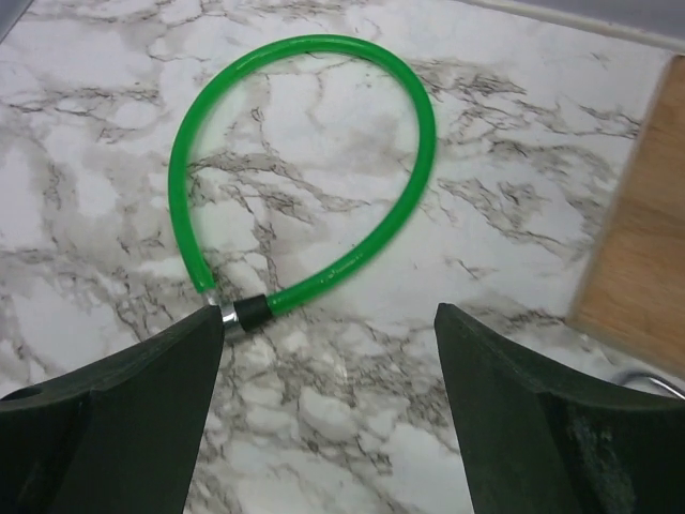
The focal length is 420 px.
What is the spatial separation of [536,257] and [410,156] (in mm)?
111

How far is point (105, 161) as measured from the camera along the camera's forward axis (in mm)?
320

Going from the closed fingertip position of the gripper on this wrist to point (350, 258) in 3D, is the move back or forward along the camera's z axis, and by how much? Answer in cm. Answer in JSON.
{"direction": "forward", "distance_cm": 12.2}

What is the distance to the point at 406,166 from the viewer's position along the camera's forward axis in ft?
0.987

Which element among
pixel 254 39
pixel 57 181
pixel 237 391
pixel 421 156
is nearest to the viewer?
pixel 237 391

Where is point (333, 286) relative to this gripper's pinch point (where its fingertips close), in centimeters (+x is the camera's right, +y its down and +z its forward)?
(-0.2, -0.2, 12.8)

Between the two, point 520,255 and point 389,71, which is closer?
point 520,255

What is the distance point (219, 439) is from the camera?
25.2 cm

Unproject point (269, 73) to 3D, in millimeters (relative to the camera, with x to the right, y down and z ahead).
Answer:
(-61, -149, 335)

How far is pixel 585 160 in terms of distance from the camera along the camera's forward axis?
0.293m

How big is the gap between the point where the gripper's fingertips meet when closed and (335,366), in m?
0.121

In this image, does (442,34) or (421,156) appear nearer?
(421,156)

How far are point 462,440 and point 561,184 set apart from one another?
23.1 centimetres

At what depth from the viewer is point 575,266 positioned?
0.886ft

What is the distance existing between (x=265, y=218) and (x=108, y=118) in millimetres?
162

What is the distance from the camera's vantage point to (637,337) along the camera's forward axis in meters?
0.241

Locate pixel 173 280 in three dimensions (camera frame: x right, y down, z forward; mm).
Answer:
(-117, 14, 286)

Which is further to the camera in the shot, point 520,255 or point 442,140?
point 442,140

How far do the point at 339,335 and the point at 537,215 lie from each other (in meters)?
0.155

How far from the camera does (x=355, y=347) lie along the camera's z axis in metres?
0.264

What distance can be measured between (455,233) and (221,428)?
0.194 metres

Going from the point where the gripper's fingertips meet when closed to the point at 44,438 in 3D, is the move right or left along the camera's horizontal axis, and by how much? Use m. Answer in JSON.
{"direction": "left", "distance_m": 0.038}

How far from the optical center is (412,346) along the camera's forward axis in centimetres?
26.2

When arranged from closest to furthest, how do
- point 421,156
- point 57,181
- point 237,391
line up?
point 237,391
point 421,156
point 57,181

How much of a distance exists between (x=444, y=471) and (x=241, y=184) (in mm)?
230

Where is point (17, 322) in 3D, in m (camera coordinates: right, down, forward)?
(-0.224, 0.043, 0.284)

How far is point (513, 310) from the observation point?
10.41 inches
